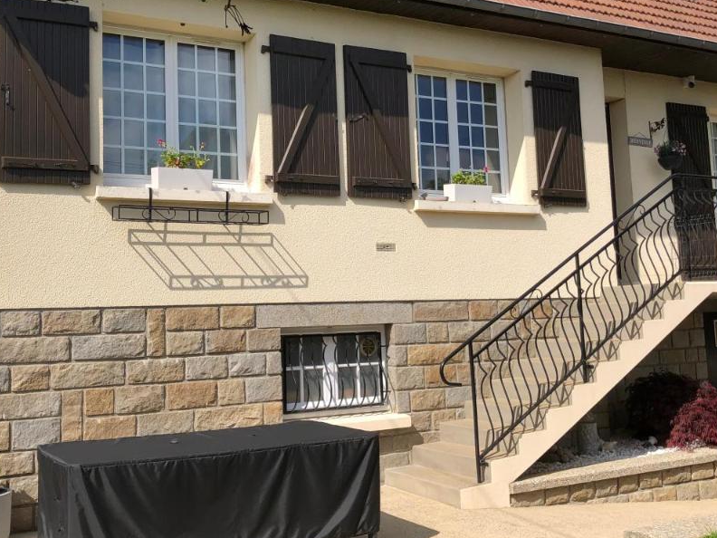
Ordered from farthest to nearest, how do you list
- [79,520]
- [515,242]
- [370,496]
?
1. [515,242]
2. [370,496]
3. [79,520]

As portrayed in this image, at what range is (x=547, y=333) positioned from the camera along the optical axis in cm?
956

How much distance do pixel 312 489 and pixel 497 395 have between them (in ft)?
10.7

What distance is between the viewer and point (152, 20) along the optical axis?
7.94 m

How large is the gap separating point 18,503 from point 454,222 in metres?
4.79

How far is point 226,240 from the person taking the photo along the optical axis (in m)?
8.08

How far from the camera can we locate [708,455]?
8.57m

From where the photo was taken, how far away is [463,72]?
32.3ft

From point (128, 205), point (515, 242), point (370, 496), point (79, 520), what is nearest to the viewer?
point (79, 520)

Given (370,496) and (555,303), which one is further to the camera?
(555,303)

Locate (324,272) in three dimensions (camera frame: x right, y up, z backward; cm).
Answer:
(-32, -3, -853)

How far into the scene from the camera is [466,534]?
22.3 feet

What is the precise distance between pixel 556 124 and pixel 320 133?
2.87 meters

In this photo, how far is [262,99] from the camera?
8366 millimetres

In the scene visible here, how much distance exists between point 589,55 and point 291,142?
13.0 ft

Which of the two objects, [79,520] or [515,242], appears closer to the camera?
[79,520]

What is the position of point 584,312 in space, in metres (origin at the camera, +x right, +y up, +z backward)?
(2.43, -0.47, -9.88)

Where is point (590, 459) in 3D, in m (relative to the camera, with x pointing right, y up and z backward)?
(2.17, -1.78, -8.70)

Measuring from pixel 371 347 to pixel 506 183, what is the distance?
2476 millimetres

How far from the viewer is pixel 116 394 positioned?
24.6ft

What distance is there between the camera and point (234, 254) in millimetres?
8106

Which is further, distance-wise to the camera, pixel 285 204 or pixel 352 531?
pixel 285 204

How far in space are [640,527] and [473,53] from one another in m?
5.16
